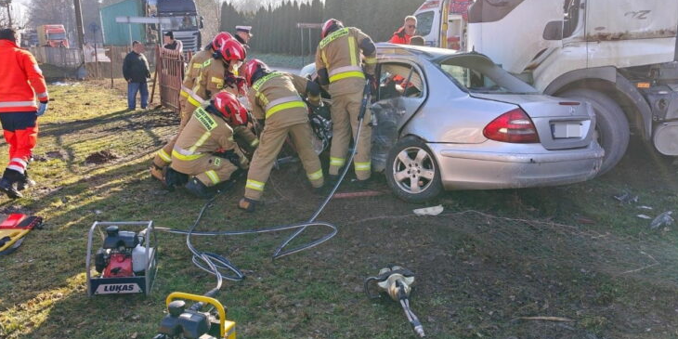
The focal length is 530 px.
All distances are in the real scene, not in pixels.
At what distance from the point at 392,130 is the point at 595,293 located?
8.67 feet

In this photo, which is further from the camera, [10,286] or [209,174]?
[209,174]

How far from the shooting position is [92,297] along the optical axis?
3.55 m

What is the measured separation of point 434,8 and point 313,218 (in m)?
9.75

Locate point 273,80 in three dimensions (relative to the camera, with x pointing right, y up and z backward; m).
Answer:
(-0.65, 0.89, -5.26)

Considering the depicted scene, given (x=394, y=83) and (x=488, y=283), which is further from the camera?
(x=394, y=83)

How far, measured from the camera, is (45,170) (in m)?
7.14

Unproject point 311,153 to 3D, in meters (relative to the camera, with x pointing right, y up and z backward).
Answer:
(-0.29, 0.17, -5.50)

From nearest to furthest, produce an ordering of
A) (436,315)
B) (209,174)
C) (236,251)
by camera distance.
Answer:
(436,315)
(236,251)
(209,174)

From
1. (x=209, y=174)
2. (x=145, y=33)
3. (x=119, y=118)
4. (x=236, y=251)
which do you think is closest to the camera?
(x=236, y=251)

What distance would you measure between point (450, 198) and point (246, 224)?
2032mm

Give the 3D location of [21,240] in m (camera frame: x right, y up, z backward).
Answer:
(-2.75, -0.61, -4.56)

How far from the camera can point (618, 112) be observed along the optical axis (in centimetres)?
606

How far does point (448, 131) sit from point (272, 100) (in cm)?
173

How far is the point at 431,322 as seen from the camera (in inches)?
127

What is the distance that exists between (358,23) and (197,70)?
58.9 feet

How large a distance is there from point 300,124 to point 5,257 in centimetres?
281

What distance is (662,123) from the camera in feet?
19.7

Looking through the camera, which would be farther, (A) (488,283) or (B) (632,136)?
(B) (632,136)

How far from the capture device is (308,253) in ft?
14.0

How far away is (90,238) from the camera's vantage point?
342cm

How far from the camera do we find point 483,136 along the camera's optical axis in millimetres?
4681

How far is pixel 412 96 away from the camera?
5.36 meters
